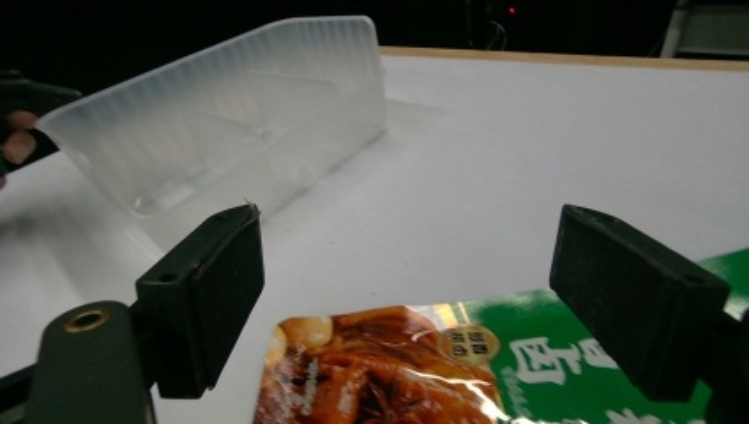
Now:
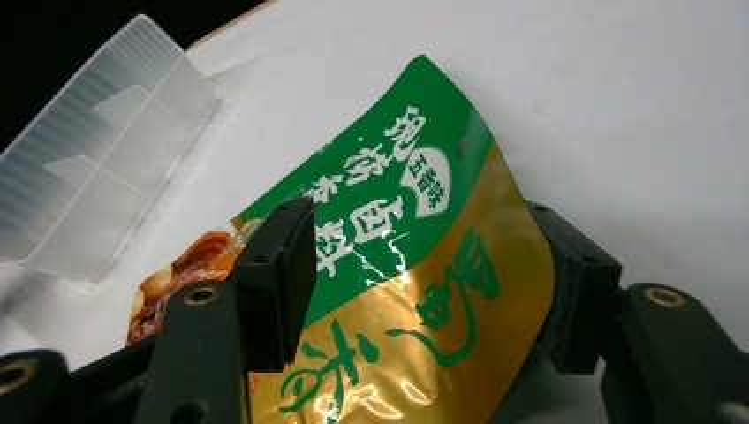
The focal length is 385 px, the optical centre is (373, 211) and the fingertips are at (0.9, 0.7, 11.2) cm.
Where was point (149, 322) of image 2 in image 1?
[293, 388]
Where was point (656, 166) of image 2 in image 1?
out of view
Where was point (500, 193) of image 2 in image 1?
out of view
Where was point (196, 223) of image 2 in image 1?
[361, 273]
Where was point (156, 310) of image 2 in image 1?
[307, 375]
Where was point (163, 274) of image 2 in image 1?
[317, 325]
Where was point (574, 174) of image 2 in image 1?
out of view
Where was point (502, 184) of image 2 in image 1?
out of view
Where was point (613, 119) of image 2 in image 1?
out of view
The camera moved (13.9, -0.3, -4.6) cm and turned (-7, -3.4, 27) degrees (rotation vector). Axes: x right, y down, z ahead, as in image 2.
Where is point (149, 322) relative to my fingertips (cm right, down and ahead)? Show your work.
Match in image 1: (293, 388)
Lens distortion: small
Without the rotation = (293, 388) rotated by (7, 3.4, -27) degrees = (393, 345)
Shift in x = 393 - 149 = 244 px
Pixels from centre = 393 - 373 = 20 px
Depth = (focal length * move right - pixels from centre * move ahead) / shift = (385 * 13.9 - 20 * (-4.6)) / 244 = (5351.5 - (-92)) / 244 = 5443.5 / 244 = 22.3 cm
Right of the camera = (x - centre x) * depth / focal length = (149 - 373) * 22.3 / 385 = -13.0 cm
Down from the camera = (y - centre y) * depth / focal length = (322 - 211) * 22.3 / 385 = 6.4 cm
From the fingertips = (right, down, depth) - fingertips = (-13.0, 6.4, 22.3) - (0.9, 0.7, 11.2) = (-13.9, 5.7, 11.1) cm
Would the fingertips close on that exact spot? no
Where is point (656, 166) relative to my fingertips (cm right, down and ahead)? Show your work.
Match in image 1: out of view, so can't triangulate
Estimated depth: about 12.1 cm
Right of the camera = (x - centre x) * depth / focal length = (656 - 373) * 12.1 / 385 = 8.9 cm
Down from the camera = (y - centre y) * depth / focal length = (166 - 211) * 12.1 / 385 = -1.4 cm
From the fingertips = (right, down, depth) - fingertips = (8.9, -1.4, 12.1) - (0.9, 0.7, 11.2) = (8.0, -2.1, 0.9) cm
Would the fingertips close on that exact spot? no
